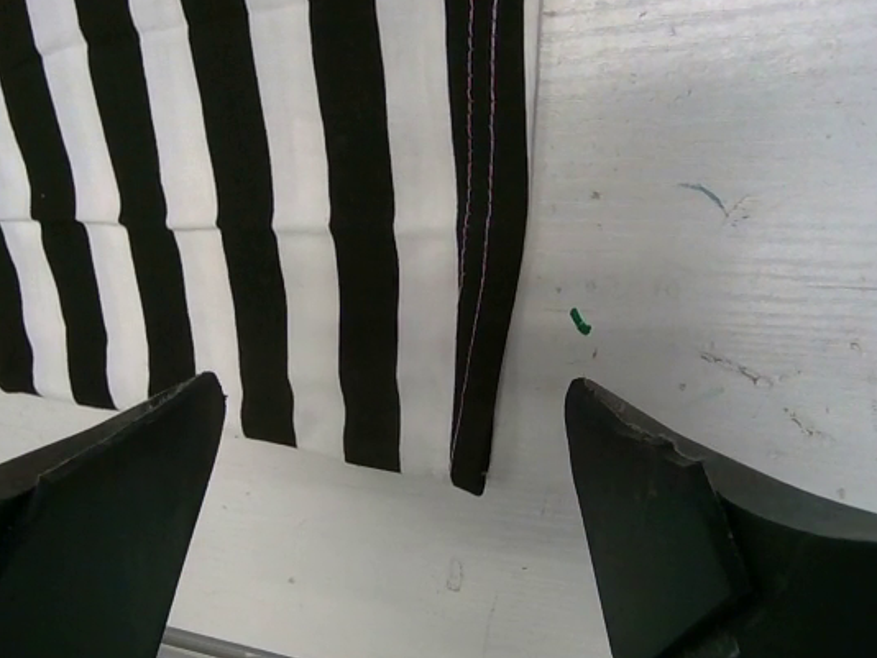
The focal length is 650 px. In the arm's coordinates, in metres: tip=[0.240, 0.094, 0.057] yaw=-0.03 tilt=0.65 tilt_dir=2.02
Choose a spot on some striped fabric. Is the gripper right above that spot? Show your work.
Striped fabric: at (212, 145)
Going straight down, the gripper lands at: (450, 333)
Error right in the image ≈ -0.076 m
Error up in the image ≈ 0.053 m
Image right, in the arm's axes = (cos(yaw), sin(yaw)) = (cos(-0.03), sin(-0.03)) = (1.000, -0.030)
Image up, in the arm's axes = (-sin(yaw), cos(yaw)) = (0.030, 1.000)
Move = error right × image right + error up × image up = -0.076 × (1.000, -0.030) + 0.053 × (0.030, 1.000) = (-0.074, 0.055) m
Target = tip + move = (0.240, 0.094) + (-0.074, 0.055) = (0.166, 0.149) m
Length of the move = √((-0.074)² + 0.055²) = 0.092 m
Lined up (within 0.02 m)? 0.092 ≥ 0.02, so no
